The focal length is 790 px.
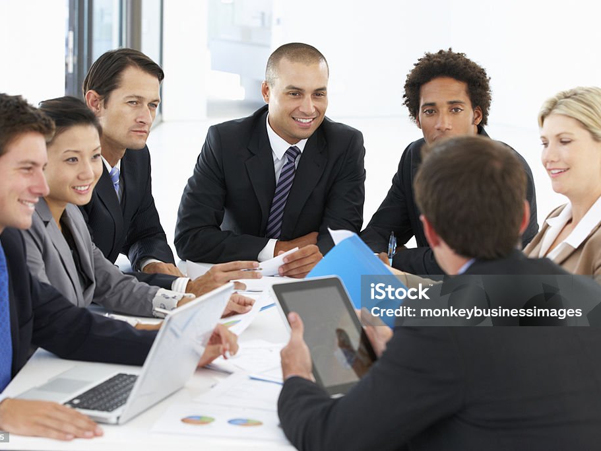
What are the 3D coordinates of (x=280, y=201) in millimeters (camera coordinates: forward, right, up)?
(3630, -95, 110)

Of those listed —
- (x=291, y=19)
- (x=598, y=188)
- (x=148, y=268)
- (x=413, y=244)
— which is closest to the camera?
(x=598, y=188)

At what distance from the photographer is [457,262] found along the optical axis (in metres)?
1.46

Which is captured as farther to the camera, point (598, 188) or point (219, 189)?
point (219, 189)

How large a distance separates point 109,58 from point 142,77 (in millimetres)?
163

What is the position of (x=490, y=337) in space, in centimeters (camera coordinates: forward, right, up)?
(137, 33, -19)

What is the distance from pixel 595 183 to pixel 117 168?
6.18 feet

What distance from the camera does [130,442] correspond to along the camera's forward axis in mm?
1528

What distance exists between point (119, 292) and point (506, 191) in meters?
1.52

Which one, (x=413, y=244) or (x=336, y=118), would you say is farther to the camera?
(x=336, y=118)

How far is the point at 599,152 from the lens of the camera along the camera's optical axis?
95.3 inches

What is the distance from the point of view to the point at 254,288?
2.74 m

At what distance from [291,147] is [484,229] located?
2.31 m

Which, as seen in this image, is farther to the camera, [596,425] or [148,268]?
[148,268]

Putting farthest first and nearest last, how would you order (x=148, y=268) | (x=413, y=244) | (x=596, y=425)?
(x=413, y=244) → (x=148, y=268) → (x=596, y=425)

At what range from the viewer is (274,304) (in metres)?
2.55

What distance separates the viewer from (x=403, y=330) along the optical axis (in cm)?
141

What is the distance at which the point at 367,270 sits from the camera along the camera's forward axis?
7.00 ft

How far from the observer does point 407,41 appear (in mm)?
15641

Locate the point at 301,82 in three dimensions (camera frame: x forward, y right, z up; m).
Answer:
(3.66, 0.01, 0.67)

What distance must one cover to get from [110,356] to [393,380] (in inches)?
34.2

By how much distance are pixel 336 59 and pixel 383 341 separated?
14.1 meters

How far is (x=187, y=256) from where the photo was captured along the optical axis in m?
3.51
